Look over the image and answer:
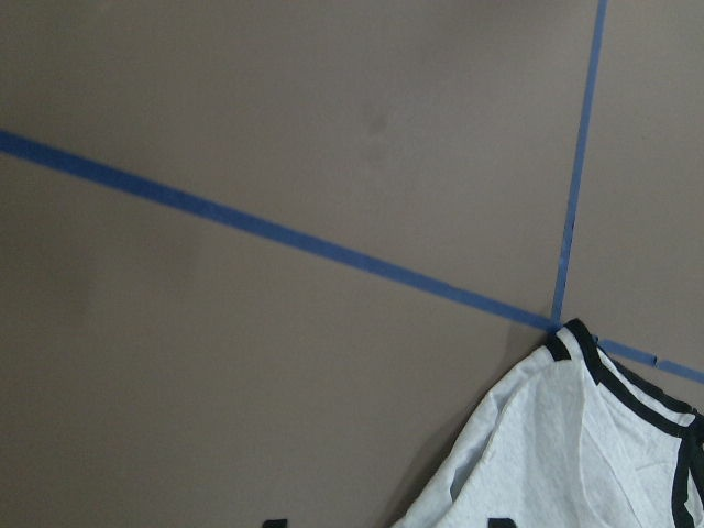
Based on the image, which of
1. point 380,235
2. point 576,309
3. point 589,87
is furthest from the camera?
point 589,87

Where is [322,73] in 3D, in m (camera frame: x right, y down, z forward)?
(-0.018, -0.115, 0.303)

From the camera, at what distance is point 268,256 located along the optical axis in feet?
0.92

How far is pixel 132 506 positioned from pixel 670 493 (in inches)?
16.37

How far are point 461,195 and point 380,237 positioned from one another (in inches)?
2.85

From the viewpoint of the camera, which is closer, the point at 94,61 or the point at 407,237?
the point at 94,61

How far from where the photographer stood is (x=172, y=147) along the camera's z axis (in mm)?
261

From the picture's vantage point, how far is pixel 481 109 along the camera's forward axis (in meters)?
0.36

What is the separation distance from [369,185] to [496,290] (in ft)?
0.39

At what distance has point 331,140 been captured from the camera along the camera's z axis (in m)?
0.30

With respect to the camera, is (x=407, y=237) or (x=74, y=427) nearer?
(x=74, y=427)

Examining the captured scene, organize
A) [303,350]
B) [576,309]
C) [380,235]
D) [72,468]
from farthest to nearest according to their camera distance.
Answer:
[576,309], [380,235], [303,350], [72,468]

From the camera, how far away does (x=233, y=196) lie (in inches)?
10.69

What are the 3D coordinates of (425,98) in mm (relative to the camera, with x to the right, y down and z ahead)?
(48, -111, 338)

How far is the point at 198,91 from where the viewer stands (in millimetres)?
270

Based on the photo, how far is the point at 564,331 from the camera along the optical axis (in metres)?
0.37

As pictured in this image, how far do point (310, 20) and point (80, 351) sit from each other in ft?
0.73

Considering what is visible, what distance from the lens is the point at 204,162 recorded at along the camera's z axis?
10.51 inches

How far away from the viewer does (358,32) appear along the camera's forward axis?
1.044ft

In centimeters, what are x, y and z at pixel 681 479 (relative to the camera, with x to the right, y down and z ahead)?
(27.5, 17.7, 42.5)

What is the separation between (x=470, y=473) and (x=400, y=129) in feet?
0.74

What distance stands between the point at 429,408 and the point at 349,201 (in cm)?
13.8
